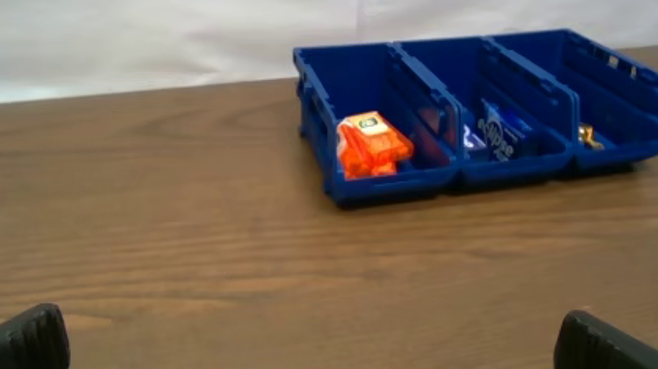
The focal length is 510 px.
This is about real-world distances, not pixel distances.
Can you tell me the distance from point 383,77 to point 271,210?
0.612 ft

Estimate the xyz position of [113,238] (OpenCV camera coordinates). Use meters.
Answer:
(-0.160, 0.040, 0.371)

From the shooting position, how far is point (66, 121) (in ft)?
1.695

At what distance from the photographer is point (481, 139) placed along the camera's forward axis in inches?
19.21

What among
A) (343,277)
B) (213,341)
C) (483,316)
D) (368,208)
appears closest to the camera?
(213,341)

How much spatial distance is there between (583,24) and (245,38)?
443mm

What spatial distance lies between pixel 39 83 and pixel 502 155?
493 millimetres

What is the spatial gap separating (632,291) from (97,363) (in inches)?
13.20

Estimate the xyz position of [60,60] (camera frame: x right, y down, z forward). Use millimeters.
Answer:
(-297, -137, 536)

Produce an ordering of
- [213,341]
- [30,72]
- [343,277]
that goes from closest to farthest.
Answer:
[213,341] → [343,277] → [30,72]

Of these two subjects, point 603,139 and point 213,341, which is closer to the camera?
point 213,341

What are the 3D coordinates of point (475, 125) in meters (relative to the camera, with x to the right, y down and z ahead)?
(0.145, -0.059, 0.512)

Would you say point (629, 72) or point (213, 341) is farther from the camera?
point (629, 72)

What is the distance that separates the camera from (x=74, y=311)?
1.028ft

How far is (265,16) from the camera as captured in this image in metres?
0.558

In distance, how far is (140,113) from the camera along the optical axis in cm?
53.4

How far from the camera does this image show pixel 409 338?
0.309 meters

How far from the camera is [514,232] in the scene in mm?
389

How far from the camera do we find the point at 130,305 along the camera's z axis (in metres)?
0.320

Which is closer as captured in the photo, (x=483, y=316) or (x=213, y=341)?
(x=213, y=341)

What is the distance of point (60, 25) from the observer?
1.692ft

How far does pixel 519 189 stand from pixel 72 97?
0.482 metres

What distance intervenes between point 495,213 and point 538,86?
12.1 cm
